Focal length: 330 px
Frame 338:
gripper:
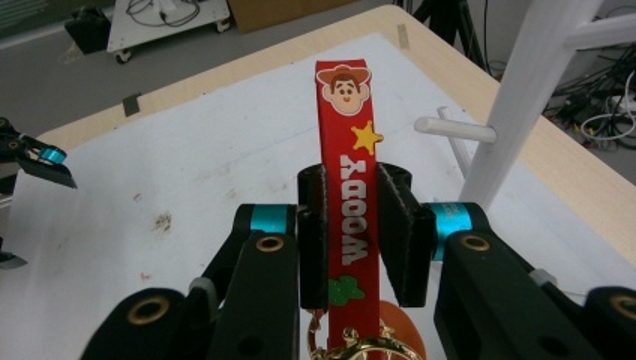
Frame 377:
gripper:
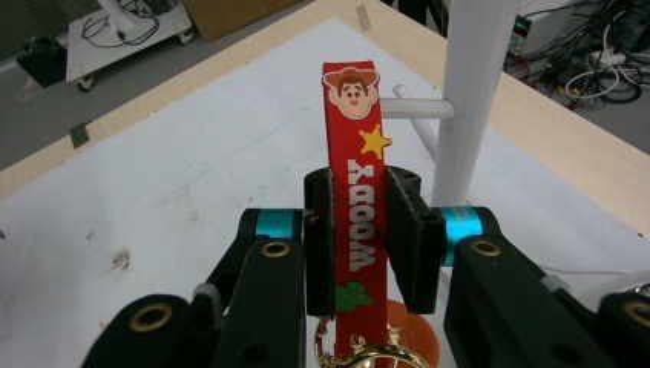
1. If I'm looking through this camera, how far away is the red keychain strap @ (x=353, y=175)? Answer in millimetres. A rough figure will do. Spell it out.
one hundred six millimetres
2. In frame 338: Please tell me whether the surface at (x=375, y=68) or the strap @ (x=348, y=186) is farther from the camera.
the surface at (x=375, y=68)
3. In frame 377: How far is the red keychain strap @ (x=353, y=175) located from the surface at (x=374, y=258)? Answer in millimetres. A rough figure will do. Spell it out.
twenty-eight millimetres
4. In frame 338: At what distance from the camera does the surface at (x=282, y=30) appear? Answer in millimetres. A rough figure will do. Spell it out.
one thousand six hundred eighty-five millimetres
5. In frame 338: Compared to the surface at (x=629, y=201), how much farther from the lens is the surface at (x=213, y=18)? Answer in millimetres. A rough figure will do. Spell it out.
one thousand three hundred ninety-three millimetres
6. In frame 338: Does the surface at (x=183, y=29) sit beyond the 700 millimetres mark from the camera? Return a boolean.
true
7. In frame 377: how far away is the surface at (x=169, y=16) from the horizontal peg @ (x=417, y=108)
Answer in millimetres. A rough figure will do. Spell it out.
two thousand millimetres
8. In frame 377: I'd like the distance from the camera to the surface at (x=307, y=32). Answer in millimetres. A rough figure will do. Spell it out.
four hundred thirty millimetres
